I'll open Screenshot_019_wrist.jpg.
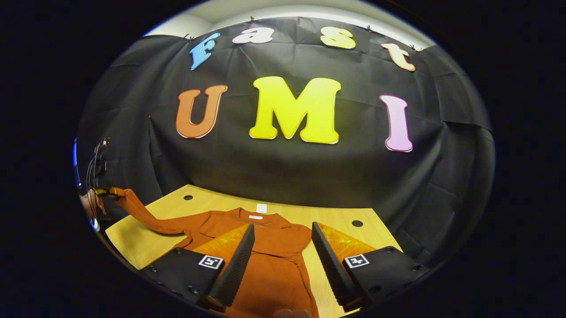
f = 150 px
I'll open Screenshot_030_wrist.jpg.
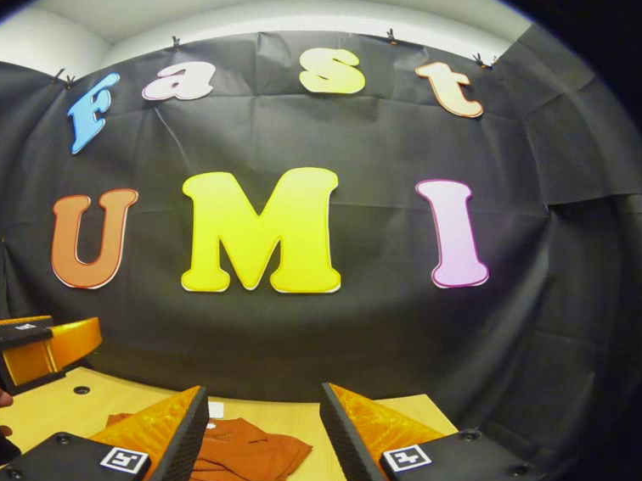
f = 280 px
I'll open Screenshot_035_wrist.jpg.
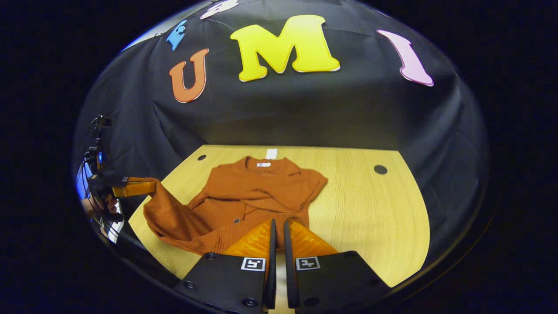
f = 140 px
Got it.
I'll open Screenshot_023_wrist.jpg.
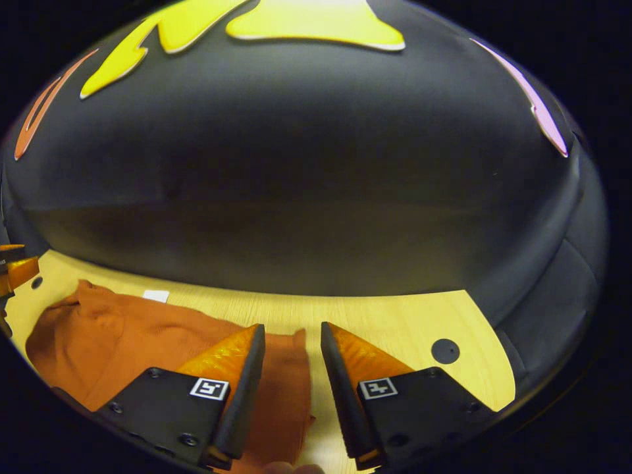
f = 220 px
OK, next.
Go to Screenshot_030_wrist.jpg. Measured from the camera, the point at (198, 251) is 55.9 centimeters away.
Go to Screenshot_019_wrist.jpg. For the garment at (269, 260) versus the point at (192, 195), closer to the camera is the garment at (269, 260).
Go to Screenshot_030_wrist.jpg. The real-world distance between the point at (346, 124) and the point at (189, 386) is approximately 90.0 centimeters.
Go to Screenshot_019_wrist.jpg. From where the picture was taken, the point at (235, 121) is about 56.1 centimeters away.
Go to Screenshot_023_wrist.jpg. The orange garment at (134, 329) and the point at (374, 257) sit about 35.4 centimeters from each other.
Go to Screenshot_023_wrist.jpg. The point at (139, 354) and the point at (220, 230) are 22.2 centimeters apart.
